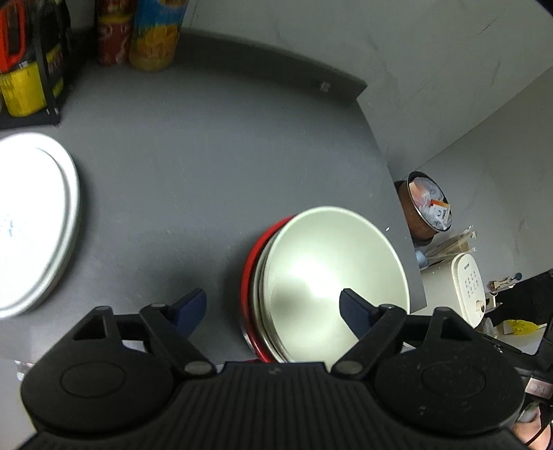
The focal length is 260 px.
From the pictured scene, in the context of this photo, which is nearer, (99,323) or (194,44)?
(99,323)

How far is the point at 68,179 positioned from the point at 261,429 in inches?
10.64

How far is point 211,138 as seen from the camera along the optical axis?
32.8 centimetres

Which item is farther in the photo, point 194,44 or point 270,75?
point 270,75

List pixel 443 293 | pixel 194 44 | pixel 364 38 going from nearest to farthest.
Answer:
pixel 194 44 → pixel 364 38 → pixel 443 293

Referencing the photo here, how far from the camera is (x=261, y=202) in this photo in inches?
12.73

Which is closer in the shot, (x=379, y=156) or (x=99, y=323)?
(x=99, y=323)

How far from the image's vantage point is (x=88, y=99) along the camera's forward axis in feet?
0.87

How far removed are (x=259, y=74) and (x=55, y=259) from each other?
0.44m

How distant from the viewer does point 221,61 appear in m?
0.40

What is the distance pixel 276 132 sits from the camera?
0.38 metres

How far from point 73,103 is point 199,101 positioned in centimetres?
20.1

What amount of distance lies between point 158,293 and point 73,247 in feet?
0.33

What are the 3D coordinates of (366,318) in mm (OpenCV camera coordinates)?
(41, 41, 106)

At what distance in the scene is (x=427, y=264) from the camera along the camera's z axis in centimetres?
75.4

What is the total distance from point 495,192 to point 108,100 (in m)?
1.08

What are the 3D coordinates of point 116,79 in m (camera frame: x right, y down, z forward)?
(-0.249, -0.233, 0.295)

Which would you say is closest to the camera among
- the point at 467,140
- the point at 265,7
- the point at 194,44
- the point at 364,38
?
the point at 265,7

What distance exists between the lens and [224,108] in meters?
0.36

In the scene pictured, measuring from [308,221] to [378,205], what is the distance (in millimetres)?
253

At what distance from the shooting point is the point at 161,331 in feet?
0.25

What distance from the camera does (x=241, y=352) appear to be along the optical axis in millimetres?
246

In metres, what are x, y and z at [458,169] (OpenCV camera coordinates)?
(0.702, -0.225, 0.788)
